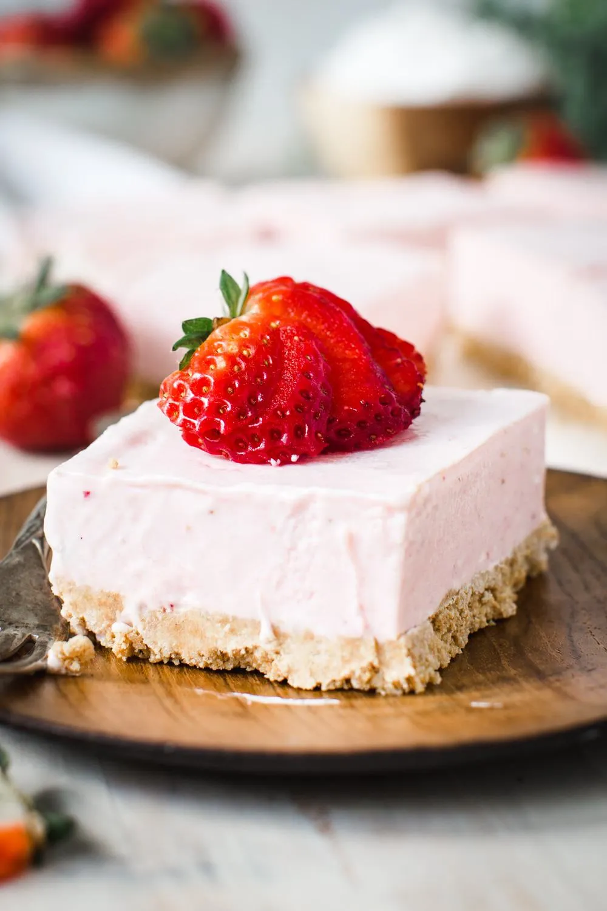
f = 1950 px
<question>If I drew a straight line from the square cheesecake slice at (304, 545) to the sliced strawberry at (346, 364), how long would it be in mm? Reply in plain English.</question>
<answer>Roughly 32 millimeters in a straight line.</answer>
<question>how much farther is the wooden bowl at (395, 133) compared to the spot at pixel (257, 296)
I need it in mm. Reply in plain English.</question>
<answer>Close to 432 millimeters.</answer>
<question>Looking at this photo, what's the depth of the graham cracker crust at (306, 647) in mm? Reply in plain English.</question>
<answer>298 millimeters from the camera.</answer>
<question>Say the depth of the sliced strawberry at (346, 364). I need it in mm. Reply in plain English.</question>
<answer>It's 309 millimeters away.</answer>
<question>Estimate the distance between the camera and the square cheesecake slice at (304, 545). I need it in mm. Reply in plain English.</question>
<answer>About 296 millimeters.</answer>
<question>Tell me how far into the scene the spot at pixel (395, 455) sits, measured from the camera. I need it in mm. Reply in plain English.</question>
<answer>Roughly 305 millimeters.</answer>
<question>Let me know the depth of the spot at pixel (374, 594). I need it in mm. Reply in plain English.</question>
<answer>Around 294 millimeters.</answer>
